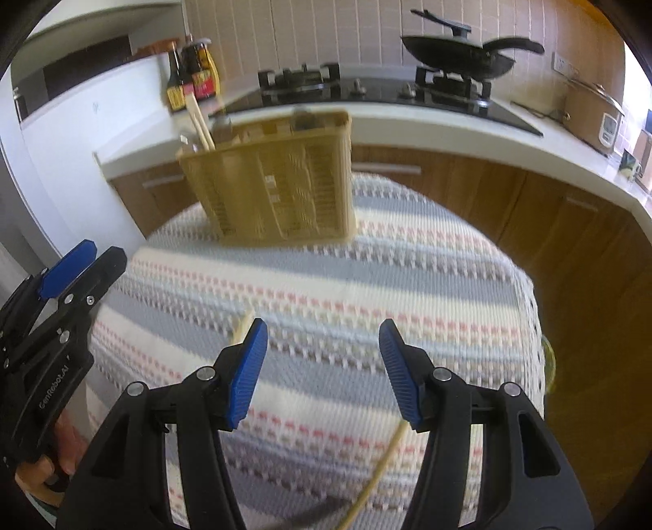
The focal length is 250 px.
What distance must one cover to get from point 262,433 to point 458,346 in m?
0.198

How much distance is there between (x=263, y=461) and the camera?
16.2 cm

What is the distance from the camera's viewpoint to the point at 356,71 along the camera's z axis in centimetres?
67.9

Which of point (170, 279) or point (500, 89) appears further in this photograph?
point (500, 89)

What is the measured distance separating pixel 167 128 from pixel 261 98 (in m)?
0.253

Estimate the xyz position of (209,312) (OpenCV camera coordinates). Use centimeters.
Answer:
(-13.2, 5.4, 26.3)

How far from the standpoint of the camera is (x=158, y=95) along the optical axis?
1.835 ft

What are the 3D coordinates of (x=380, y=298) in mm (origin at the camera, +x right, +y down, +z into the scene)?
(57, 34, 252)

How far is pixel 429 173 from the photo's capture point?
39.5cm

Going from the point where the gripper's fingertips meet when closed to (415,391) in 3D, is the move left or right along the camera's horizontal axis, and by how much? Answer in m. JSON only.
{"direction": "right", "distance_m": 0.028}

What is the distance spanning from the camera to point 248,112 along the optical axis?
409 mm

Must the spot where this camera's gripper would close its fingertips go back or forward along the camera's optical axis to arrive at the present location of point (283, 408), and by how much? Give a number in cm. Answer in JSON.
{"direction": "forward", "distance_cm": 6.4}

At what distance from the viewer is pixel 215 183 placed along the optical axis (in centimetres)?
24.3

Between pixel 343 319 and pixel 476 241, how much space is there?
0.656 ft

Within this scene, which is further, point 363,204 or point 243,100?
point 243,100

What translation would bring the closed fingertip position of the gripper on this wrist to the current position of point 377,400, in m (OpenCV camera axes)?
(0.044, 0.079, 0.060)

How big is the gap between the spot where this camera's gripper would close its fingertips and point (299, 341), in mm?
113

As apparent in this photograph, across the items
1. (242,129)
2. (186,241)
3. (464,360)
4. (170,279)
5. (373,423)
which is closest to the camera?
(373,423)

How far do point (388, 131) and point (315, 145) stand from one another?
0.198 meters

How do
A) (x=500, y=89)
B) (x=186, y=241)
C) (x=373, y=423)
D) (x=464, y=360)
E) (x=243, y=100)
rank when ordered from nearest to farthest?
(x=373, y=423) → (x=464, y=360) → (x=186, y=241) → (x=243, y=100) → (x=500, y=89)

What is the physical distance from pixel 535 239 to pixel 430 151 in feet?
1.226

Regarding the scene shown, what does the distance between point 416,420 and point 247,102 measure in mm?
630

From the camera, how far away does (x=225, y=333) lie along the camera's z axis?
245mm

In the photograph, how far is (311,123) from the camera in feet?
0.811

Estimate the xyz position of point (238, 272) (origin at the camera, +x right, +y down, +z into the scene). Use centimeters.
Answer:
(-10.5, 0.8, 29.6)

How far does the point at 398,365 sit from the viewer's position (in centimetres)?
9.0
